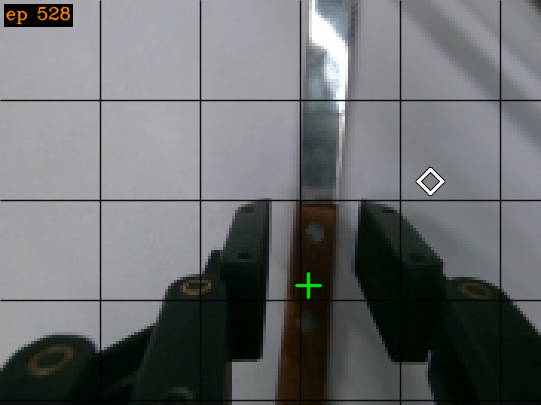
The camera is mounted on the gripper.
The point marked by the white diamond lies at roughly 12.1 cm from the camera.
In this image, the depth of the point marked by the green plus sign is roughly 11.8 cm.
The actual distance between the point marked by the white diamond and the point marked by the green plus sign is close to 5.3 cm.
